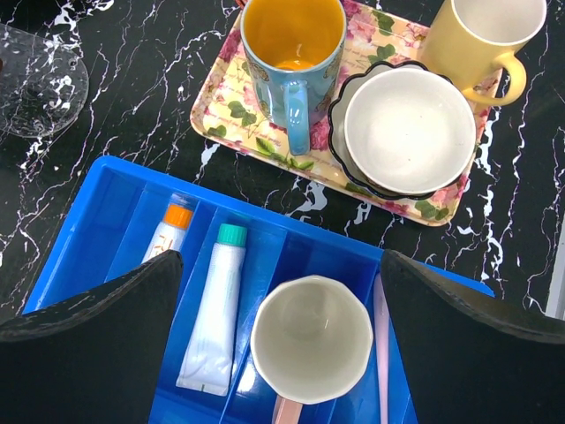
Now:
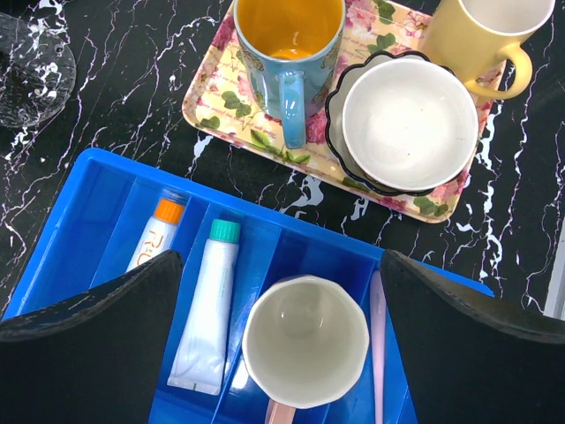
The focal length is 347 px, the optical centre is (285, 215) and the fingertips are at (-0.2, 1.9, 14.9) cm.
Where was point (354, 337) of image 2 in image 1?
[358, 337]
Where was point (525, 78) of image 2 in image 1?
[520, 85]
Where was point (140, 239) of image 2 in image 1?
[150, 244]
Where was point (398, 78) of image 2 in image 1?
[398, 86]
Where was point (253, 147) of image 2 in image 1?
[259, 155]
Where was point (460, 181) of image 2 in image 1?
[460, 185]
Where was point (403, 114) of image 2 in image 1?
[404, 121]
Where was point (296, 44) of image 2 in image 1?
[299, 55]
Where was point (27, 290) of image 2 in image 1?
[43, 292]
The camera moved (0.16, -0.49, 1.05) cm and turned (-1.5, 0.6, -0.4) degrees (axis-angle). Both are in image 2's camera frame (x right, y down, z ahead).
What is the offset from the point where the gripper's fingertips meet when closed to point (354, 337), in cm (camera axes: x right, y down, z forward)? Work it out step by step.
Same point in image 1: (358, 337)
Lens distortion: small, but the point shifts too little to triangulate reliably
Estimated depth: about 23.9 cm
Right of the camera = (x - centre x) * depth / focal length = (354 - 285) * 23.9 / 347 = 4.8 cm
Down from the camera = (y - centre y) * depth / focal length = (337 - 215) * 23.9 / 347 = 8.4 cm
Offset = (right, down, depth) - fingertips = (4.8, 8.4, 23.9) - (-0.2, 1.9, 14.9) = (5.0, 6.5, 9.0) cm
Would the fingertips close on that exact spot? no
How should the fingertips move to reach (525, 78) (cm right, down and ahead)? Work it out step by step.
Same point in image 1: (520, 85)
Lens distortion: small
Without the rotation = (520, 85) rotated by (1.5, -0.6, 0.4) degrees = (518, 77)
Parallax in x = 518 - 525 = -7 px, too small to triangulate
Estimated depth: about 27.4 cm
Right of the camera: about 19.2 cm
Down from the camera: about -11.0 cm
Offset = (right, down, depth) - fingertips = (19.2, -11.0, 27.4) - (-0.2, 1.9, 14.9) = (19.4, -12.9, 12.5) cm
Would the fingertips close on that exact spot? no
